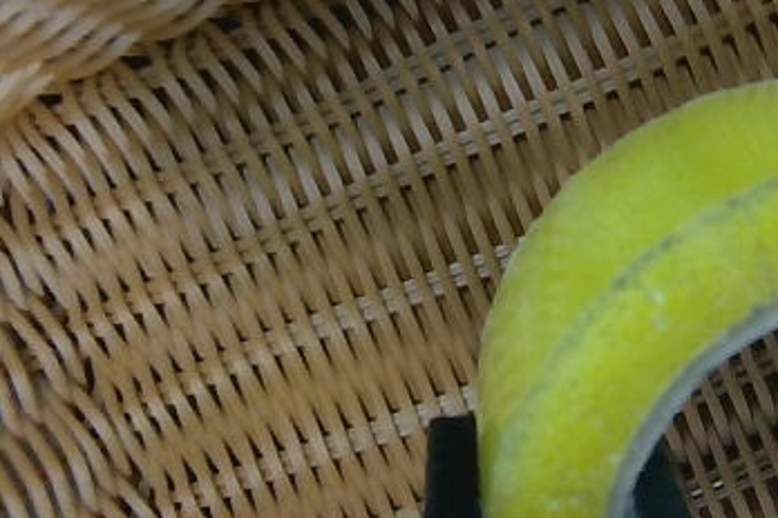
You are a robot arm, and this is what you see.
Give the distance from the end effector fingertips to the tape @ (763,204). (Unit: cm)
6.6 cm
